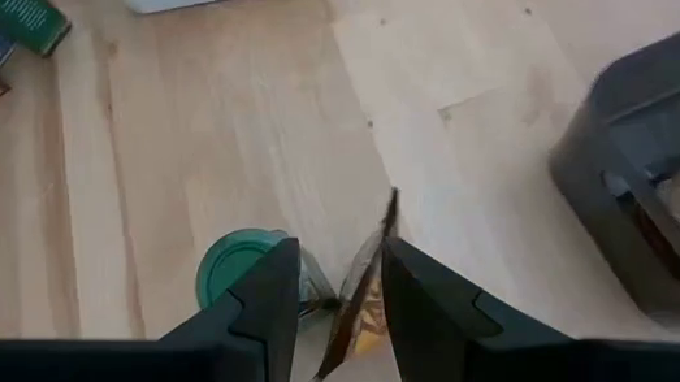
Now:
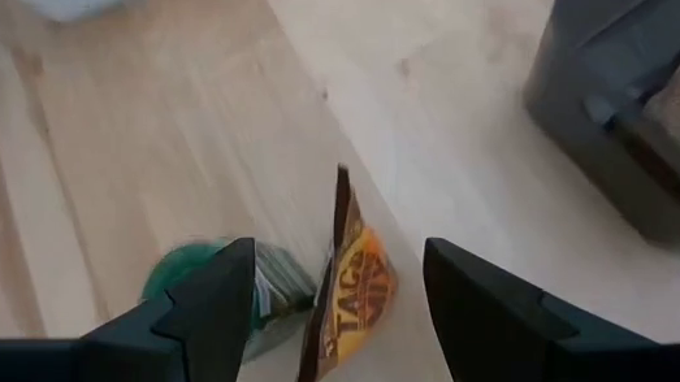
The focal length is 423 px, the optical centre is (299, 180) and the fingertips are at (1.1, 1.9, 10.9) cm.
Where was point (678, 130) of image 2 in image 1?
out of view
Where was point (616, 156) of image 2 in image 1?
[625, 228]
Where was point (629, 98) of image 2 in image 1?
[644, 177]
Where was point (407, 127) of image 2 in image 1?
[440, 167]
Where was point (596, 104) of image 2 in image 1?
[613, 178]
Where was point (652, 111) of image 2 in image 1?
[661, 192]
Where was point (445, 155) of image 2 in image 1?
[470, 198]
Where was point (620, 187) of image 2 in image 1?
[623, 256]
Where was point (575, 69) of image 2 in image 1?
[600, 143]
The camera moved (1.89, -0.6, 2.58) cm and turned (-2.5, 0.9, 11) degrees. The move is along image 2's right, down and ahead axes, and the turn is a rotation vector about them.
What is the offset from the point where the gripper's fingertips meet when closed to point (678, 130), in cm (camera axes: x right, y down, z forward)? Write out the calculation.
Same point in image 1: out of view, so can't triangulate
Estimated depth ≈ 15.9 cm
Right of the camera ≈ 14.4 cm
Down from the camera ≈ -1.9 cm
Offset = (right, down, depth) - fingertips = (14.4, -1.9, 15.9) - (1.1, 1.9, 10.9) = (13.3, -3.8, 5.0) cm
Would closing now pinch that exact spot? no
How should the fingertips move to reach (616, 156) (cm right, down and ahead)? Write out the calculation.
Same point in image 1: (625, 228)
Lens distortion: small
Without the rotation = (625, 228) rotated by (2.5, -0.9, -11) degrees = (616, 147)
Shift in y = 147 - 156 = -9 px, too small to triangulate
Estimated depth ≈ 18.3 cm
Right of the camera ≈ 13.9 cm
Down from the camera ≈ -1.0 cm
Offset = (right, down, depth) - fingertips = (13.9, -1.0, 18.3) - (1.1, 1.9, 10.9) = (12.8, -2.9, 7.4) cm
Would closing now pinch that exact spot? no
